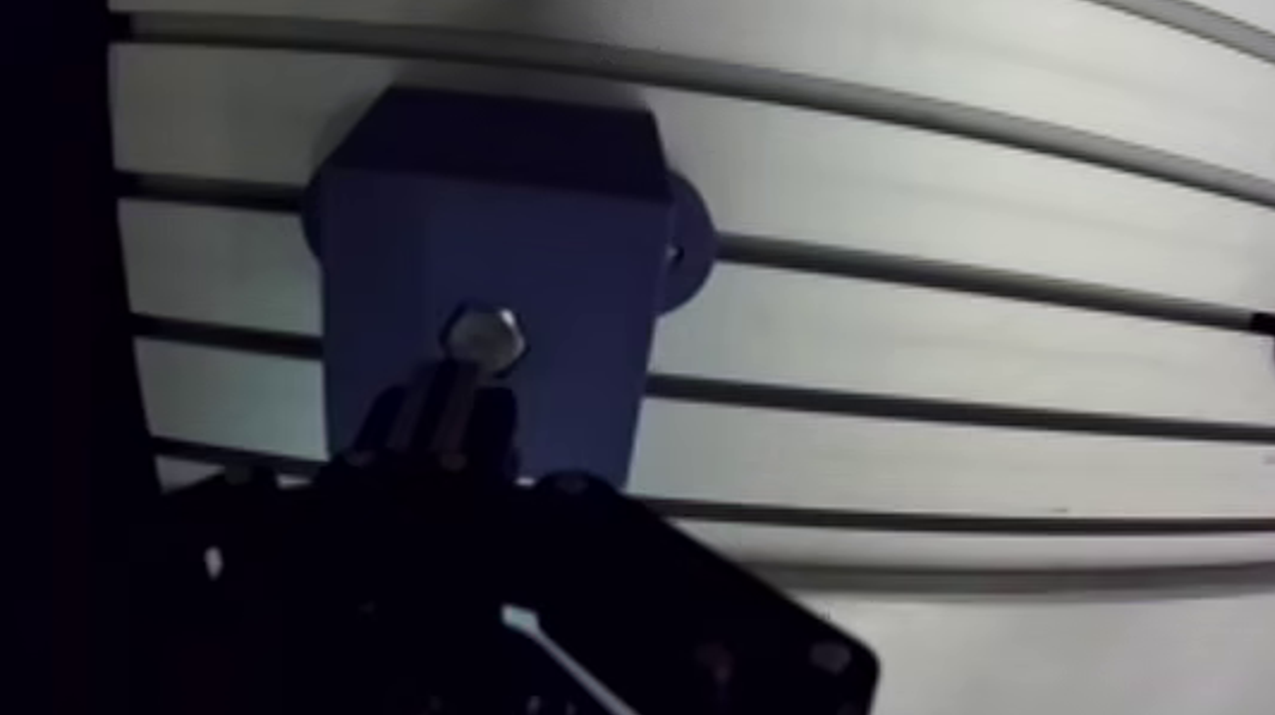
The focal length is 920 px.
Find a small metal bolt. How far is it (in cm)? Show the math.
Pixel: (489, 324)
Edges: (450, 320), (522, 352)
Apparent size = sqrt((522 - 450)^2 + (352 - 320)^2) = 79 px
Real size ≈ 1.7 cm
Distance = focal length * real size / apparent size = 920 * 1.7 / 79 = 19.8 cm
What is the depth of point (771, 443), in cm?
30.4
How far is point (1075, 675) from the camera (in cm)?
36.2
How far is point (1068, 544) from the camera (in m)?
0.336
